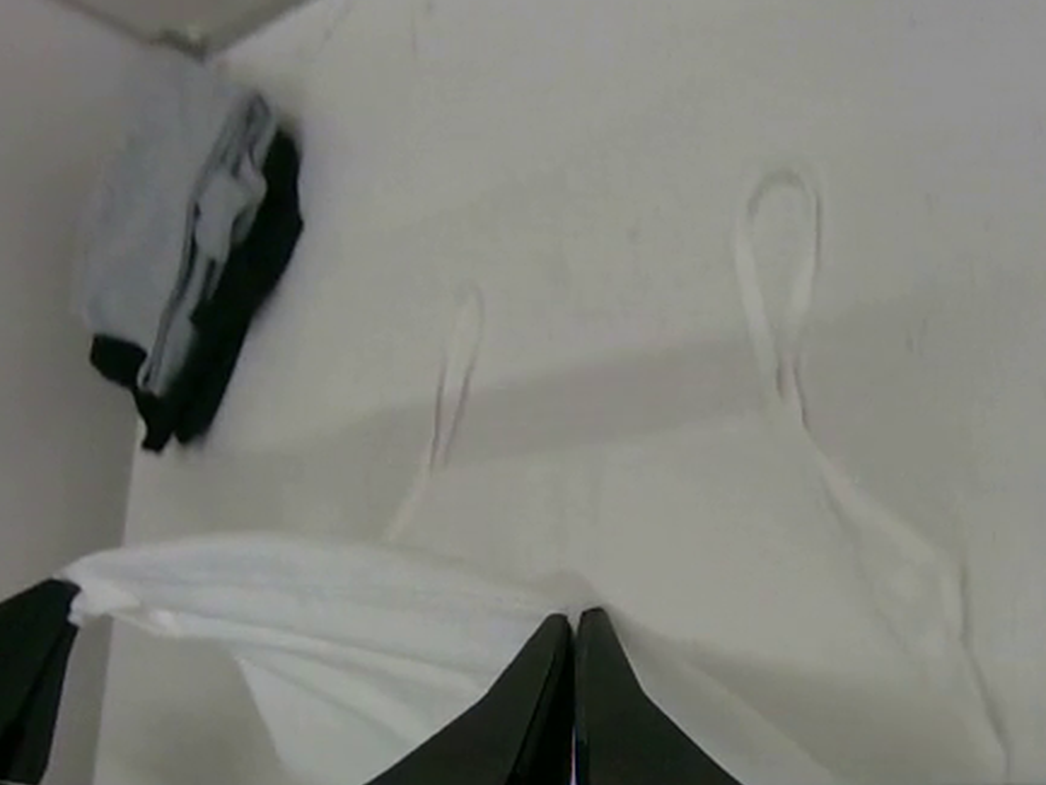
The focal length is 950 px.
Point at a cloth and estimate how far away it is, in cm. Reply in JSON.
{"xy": [182, 189], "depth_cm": 56.0}
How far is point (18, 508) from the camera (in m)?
0.698
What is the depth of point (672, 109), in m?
0.386
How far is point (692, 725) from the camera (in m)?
0.339
